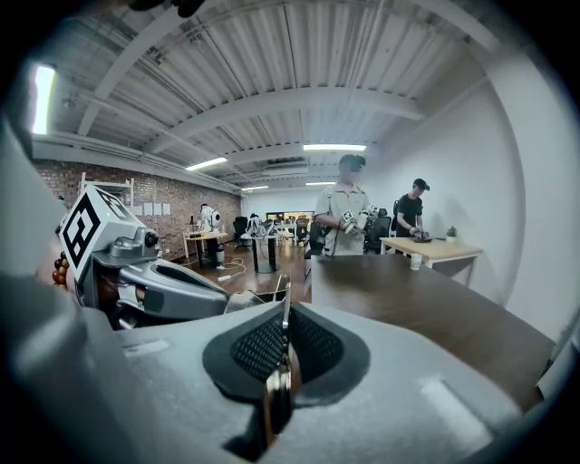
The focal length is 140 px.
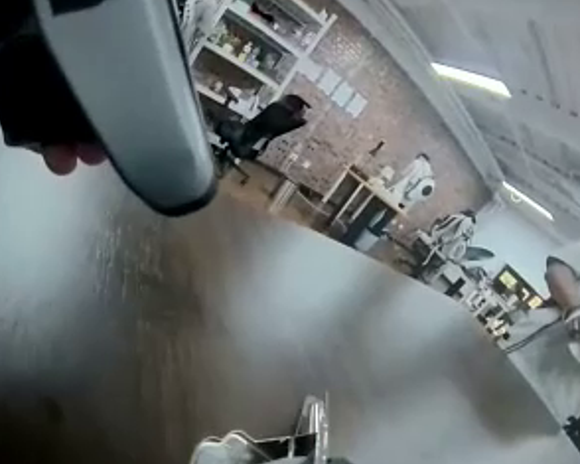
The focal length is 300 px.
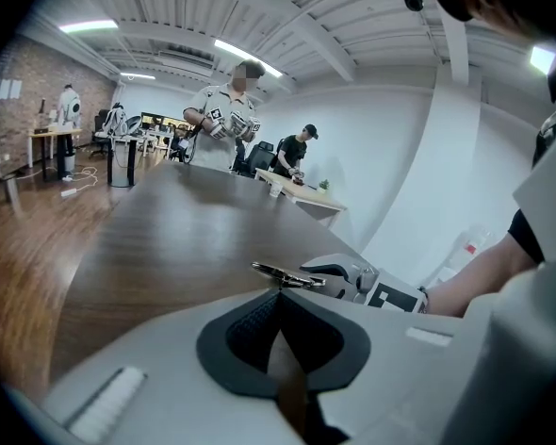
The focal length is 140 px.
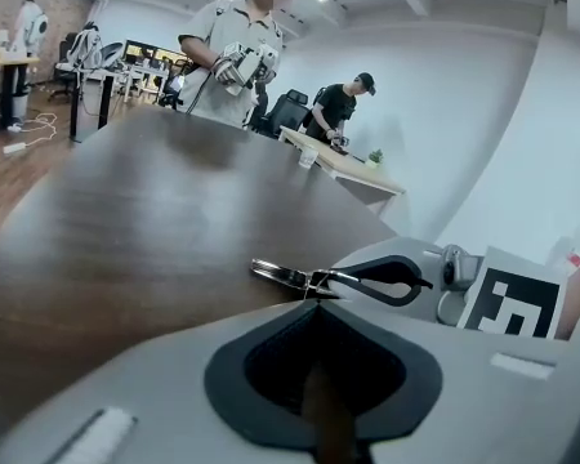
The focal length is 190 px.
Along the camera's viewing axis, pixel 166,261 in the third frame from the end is 0.8 ft out.
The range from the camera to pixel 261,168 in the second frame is 14.0 ft.
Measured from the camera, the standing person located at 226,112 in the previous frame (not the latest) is 2.7 ft away.
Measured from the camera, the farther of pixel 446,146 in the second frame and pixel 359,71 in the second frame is pixel 446,146 in the second frame.
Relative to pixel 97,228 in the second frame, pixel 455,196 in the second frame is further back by 18.5 ft.
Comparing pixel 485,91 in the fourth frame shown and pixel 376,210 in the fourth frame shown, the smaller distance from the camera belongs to pixel 485,91 in the fourth frame shown.
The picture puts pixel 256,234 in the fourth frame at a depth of 1.0 ft.
